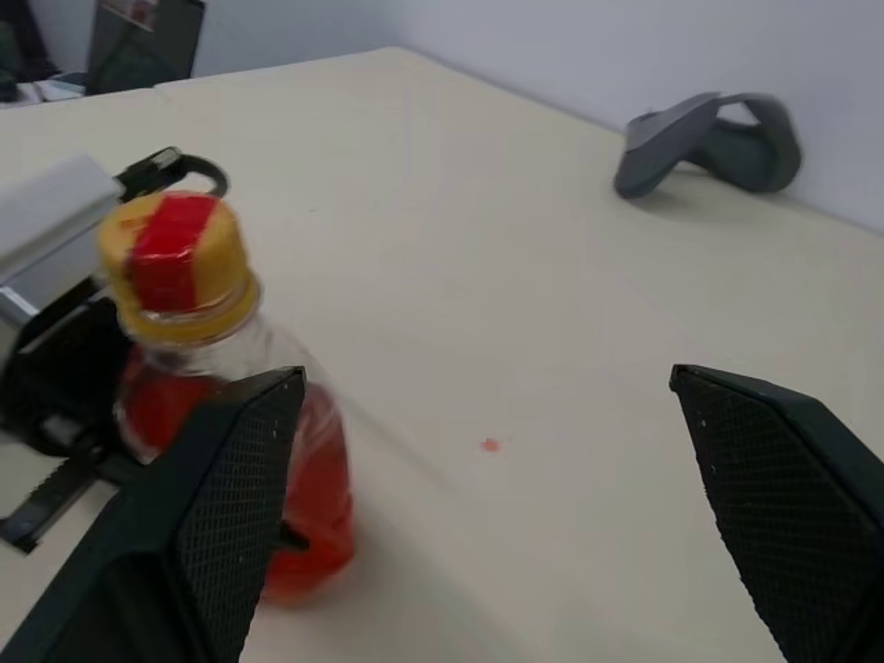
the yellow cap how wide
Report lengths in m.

approx. 0.027m

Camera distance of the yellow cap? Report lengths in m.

approx. 0.107m

